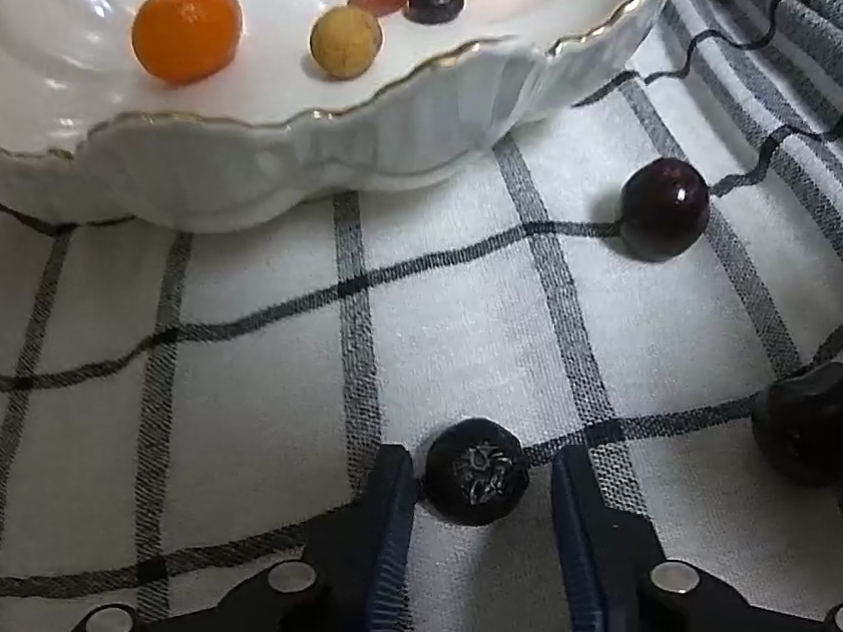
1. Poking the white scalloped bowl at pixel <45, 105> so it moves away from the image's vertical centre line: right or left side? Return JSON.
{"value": "right"}
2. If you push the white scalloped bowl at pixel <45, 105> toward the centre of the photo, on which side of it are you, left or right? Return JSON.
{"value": "left"}
